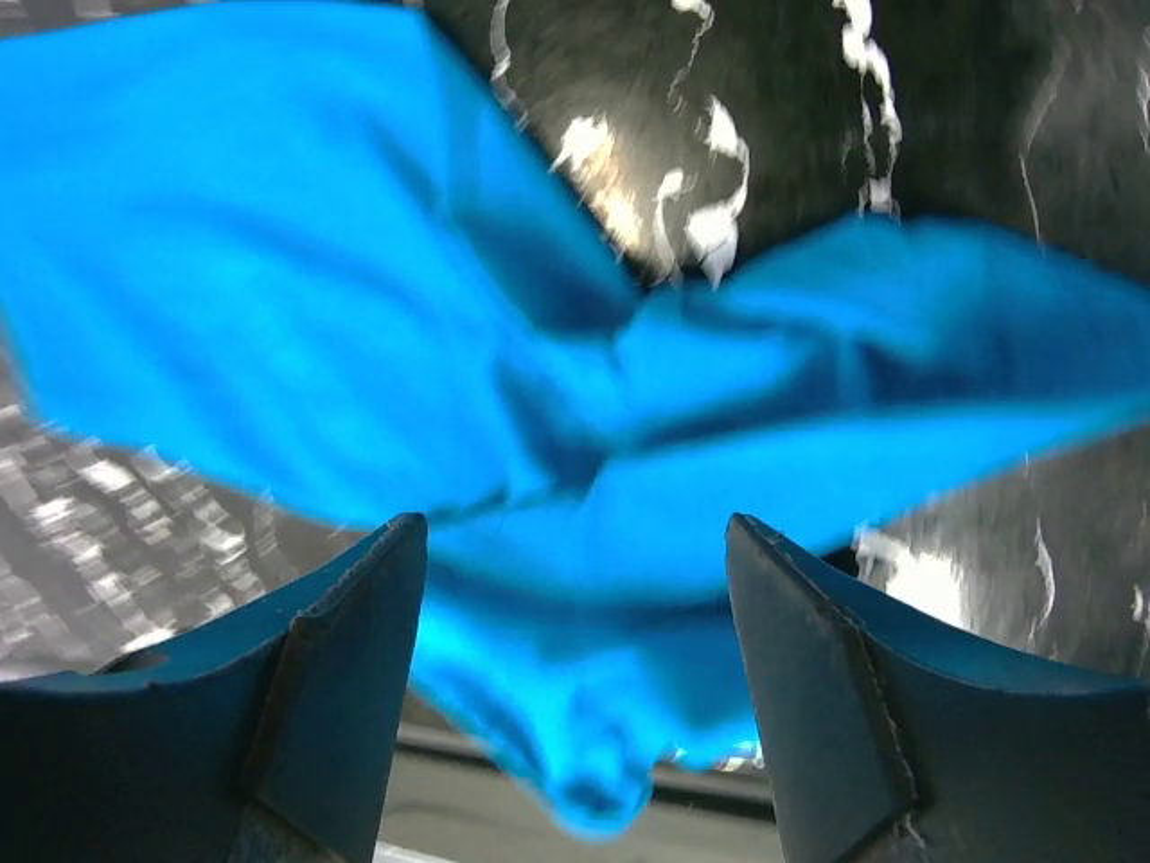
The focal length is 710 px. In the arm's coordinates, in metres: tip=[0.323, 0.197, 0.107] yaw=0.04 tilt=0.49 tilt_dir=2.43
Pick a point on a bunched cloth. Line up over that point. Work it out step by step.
Bunched cloth: pixel (362, 306)
Going straight down, the gripper lands at: (670, 378)
Gap right in the image ≈ -0.121 m
Gap up in the image ≈ 0.003 m
Image right, in the arm's axes = (cos(yaw), sin(yaw)) = (cos(0.04), sin(0.04)) = (0.999, 0.040)
Image up, in the arm's axes = (-sin(yaw), cos(yaw)) = (-0.040, 0.999)
Move = gap right * image right + gap up * image up = -0.121 * (0.999, 0.040) + 0.003 * (-0.040, 0.999) = (-0.121, -0.002) m
New position = tip + move = (0.323, 0.197) + (-0.121, -0.002) = (0.202, 0.195) m
Length of the move = sqrt((-0.121)^2 + (-0.002)^2) = 0.121 m
Lined up already (within 0.02 m)? 0.121 >= 0.02, so no
